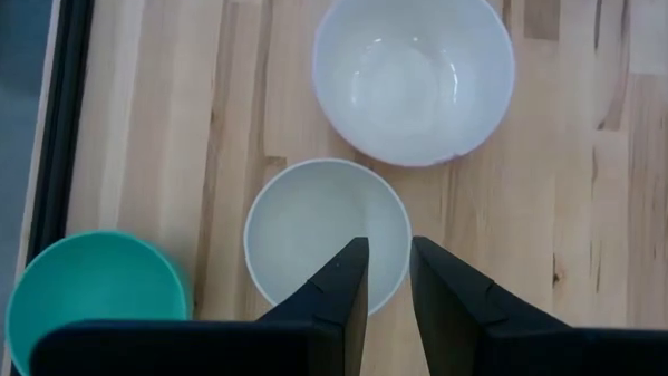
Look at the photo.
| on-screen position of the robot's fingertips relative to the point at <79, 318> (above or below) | Above. |
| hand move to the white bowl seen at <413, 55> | Right 56 millimeters; up 65 millimeters; forward 342 millimeters. |
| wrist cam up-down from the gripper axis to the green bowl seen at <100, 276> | Down 147 millimeters. |
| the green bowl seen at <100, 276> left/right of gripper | Left. |
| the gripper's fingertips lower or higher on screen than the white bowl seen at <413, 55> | Lower. |
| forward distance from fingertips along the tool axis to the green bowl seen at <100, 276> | 216 millimeters. |
